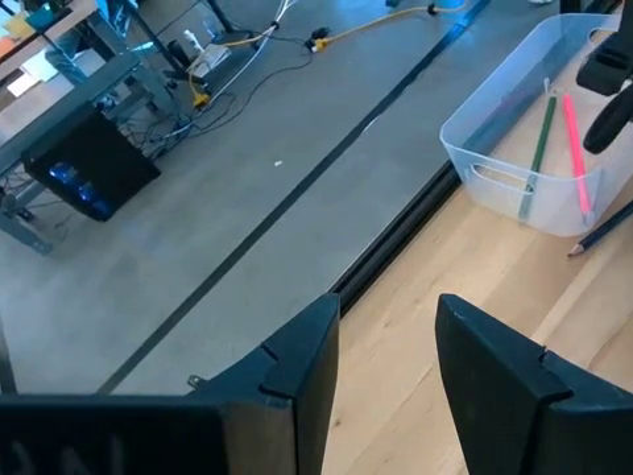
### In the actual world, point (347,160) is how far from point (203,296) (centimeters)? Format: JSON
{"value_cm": 90.2}

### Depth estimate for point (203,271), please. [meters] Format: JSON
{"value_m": 2.012}

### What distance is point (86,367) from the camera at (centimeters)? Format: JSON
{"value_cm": 197.9}

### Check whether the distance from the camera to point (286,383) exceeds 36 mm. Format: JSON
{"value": true}

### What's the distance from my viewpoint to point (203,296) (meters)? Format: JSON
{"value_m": 1.911}

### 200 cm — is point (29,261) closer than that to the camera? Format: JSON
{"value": false}

